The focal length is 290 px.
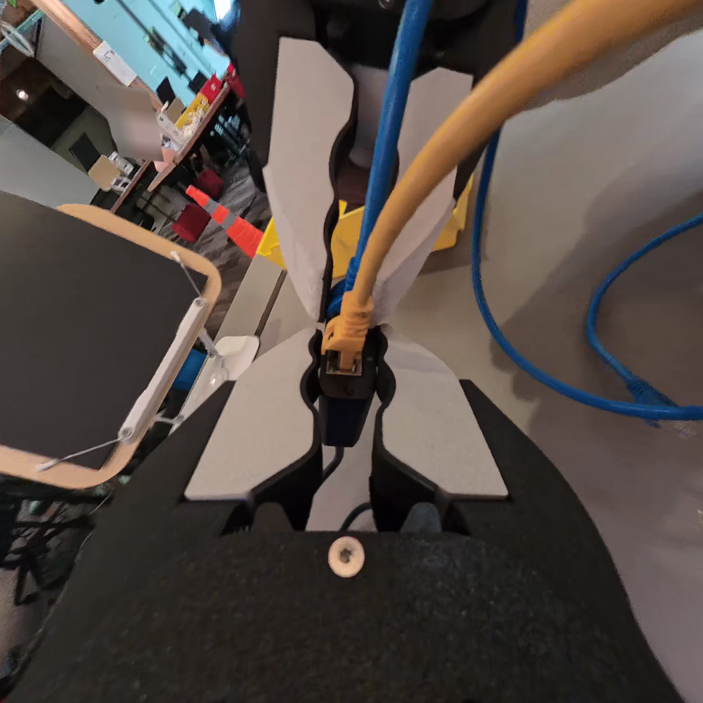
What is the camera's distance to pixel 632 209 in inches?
10.30

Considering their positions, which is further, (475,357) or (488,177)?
(475,357)

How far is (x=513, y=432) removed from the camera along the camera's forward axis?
7.6cm

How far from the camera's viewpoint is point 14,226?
15.28 inches

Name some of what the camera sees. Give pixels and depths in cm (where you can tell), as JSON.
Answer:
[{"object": "yellow plug", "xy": [346, 331], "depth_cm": 9.5}, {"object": "yellow bin", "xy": [346, 243], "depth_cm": 39.4}, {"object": "switch", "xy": [344, 384], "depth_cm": 10.7}, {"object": "yellow cord", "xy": [437, 159]}, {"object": "grey table", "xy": [593, 235], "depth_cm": 27.2}]

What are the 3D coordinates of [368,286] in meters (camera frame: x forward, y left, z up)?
(0.083, -0.005, 0.018)

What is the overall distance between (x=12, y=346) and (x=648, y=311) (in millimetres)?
646

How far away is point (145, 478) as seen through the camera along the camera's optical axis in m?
0.07

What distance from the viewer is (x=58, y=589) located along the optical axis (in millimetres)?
1925

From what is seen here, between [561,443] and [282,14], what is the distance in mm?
280

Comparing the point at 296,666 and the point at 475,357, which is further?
the point at 475,357

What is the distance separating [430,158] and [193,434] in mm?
82

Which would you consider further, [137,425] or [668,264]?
[137,425]

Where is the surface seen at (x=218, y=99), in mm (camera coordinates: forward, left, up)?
(2351, 1064, 2009)

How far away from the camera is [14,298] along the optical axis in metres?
0.37

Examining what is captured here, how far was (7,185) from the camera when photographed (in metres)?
4.71

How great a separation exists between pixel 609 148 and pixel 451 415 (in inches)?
15.42

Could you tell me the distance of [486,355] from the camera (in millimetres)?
281
